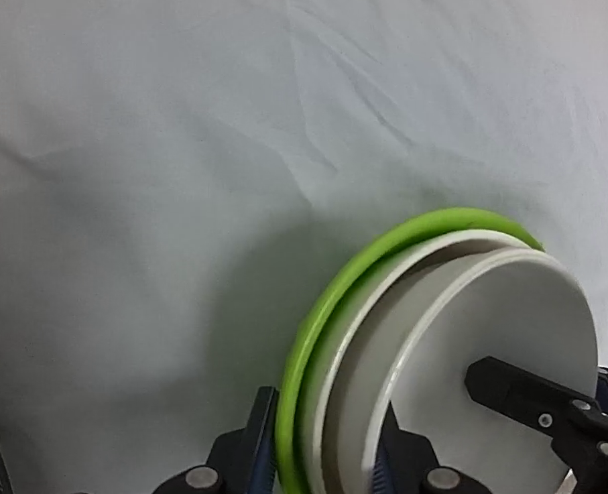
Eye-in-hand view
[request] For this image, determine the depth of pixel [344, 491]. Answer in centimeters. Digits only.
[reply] 9.4
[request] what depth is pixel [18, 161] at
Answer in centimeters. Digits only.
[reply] 10.6
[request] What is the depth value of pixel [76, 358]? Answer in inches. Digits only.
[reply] 4.4
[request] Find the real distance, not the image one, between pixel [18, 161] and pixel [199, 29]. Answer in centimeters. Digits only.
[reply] 7.6
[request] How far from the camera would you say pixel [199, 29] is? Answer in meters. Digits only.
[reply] 0.129
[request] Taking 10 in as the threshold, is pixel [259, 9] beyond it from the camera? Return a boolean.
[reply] False
